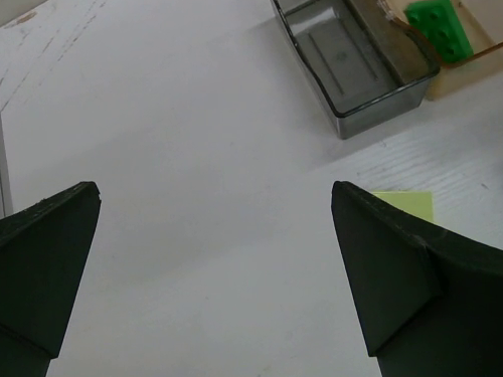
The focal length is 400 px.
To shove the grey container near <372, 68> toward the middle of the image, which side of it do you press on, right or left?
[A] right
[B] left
A

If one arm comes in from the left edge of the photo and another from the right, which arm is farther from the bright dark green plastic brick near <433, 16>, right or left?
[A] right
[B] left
B

